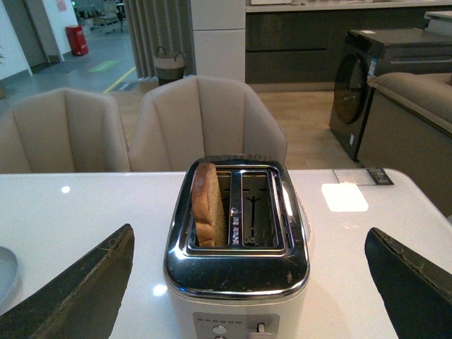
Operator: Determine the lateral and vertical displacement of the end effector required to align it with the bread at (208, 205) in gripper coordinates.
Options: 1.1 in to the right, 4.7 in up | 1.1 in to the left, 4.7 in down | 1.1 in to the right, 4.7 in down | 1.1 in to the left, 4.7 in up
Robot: 1.1 in to the left, 4.7 in down
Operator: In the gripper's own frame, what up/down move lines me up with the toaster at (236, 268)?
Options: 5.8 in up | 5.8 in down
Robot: 5.8 in down
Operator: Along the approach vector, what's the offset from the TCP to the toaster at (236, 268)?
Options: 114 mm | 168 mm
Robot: 114 mm
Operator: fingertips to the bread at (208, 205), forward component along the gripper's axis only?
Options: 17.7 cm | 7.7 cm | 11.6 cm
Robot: 17.7 cm
